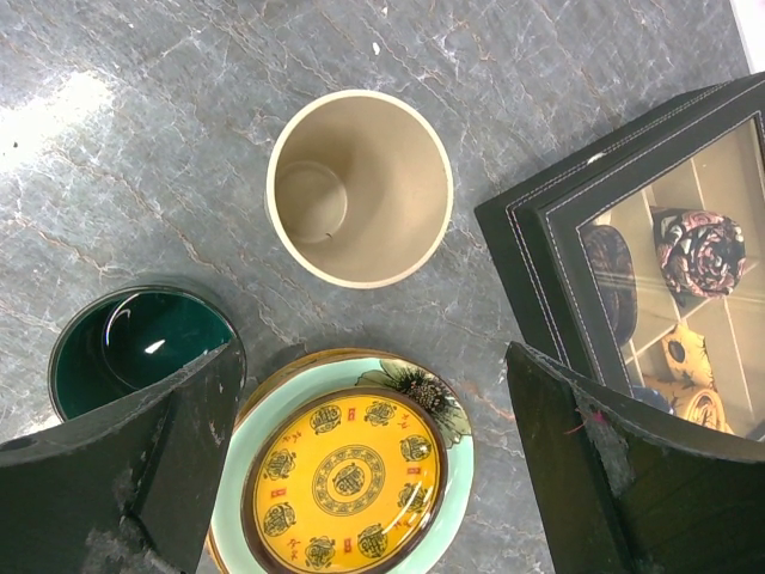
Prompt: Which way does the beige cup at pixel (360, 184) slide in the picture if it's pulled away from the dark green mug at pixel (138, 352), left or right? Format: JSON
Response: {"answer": "right"}

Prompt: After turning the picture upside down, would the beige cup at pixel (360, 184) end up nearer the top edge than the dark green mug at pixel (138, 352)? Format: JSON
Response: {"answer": "no"}

